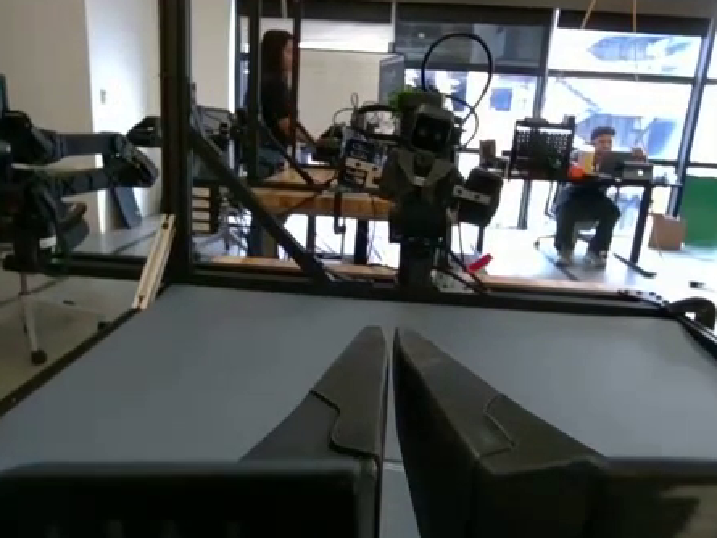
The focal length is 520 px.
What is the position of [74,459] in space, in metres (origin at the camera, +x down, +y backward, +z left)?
(0.142, -0.381, 0.211)

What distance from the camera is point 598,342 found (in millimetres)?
666

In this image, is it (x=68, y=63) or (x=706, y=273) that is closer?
(x=68, y=63)

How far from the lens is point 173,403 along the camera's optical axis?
47.0cm

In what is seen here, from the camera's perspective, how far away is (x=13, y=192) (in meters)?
0.768

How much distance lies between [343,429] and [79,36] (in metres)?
3.806

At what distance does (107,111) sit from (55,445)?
3.564 meters

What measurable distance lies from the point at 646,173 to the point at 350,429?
504.4 cm

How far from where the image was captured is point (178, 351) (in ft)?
1.883

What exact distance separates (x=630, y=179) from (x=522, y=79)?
4.485 feet

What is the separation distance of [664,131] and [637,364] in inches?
198.00

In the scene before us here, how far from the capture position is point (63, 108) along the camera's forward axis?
10.508ft

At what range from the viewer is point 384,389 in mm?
77

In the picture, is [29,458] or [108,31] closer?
[29,458]

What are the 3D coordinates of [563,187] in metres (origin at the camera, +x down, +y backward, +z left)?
(-0.692, -4.478, -1.739)

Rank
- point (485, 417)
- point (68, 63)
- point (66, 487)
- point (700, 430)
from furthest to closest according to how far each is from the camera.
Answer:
1. point (68, 63)
2. point (700, 430)
3. point (485, 417)
4. point (66, 487)

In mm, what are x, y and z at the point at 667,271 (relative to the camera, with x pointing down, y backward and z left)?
(20, -4299, -2529)

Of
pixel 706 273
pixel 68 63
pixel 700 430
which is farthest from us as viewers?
pixel 706 273

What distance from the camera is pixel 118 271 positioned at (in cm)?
81.8

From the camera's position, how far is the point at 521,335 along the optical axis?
67.1 cm

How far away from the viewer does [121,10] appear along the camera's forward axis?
3.520 metres

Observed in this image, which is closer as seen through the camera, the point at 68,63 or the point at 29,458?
the point at 29,458

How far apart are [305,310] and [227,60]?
160.34 inches
